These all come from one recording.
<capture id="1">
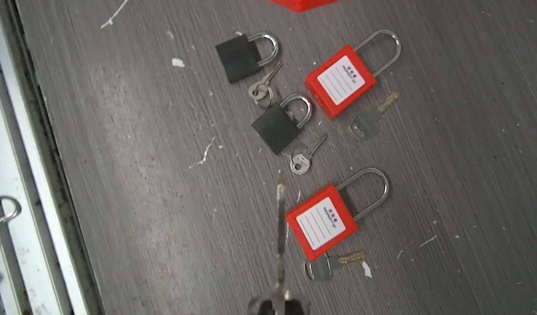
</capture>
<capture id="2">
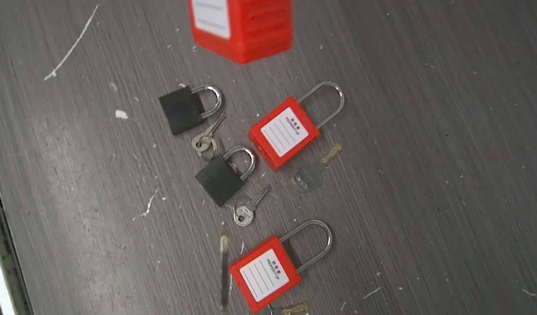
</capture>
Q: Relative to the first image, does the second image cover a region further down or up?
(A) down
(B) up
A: (B) up
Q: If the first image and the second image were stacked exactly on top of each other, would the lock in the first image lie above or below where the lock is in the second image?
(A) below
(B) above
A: (B) above
